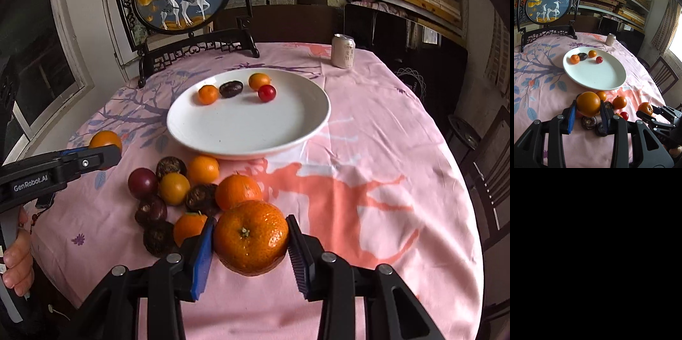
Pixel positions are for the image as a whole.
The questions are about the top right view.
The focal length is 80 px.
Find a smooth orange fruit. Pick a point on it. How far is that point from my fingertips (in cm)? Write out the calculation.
Where the fingertips would meet: at (587, 102), depth: about 13.1 cm
Smooth orange fruit: at (588, 103), depth: about 10.1 cm
Ahead = object depth - fingertip depth = 10.1 - 13.1 = -3.0 cm
Right of the fingertips: about 0.1 cm
Down from the fingertips: about -0.6 cm
Straight-line distance = sqrt(ahead^2 + right^2 + down^2) = sqrt((-3.0)^2 + 0.1^2 + (-0.6)^2) = 3.1 cm
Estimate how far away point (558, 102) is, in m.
0.206
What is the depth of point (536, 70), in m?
0.259
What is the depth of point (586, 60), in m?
0.342
